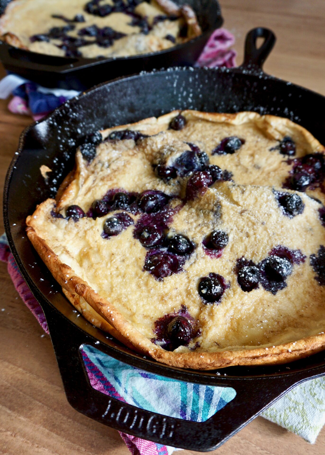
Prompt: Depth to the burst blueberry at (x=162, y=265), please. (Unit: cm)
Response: 42 cm

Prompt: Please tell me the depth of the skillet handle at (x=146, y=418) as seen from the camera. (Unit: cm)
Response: 35 cm

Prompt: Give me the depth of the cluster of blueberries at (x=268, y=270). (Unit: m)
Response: 0.42 m

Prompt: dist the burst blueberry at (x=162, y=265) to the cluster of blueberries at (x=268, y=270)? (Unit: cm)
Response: 8 cm

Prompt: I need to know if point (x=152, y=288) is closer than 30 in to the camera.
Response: yes

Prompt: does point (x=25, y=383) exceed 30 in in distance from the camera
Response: no

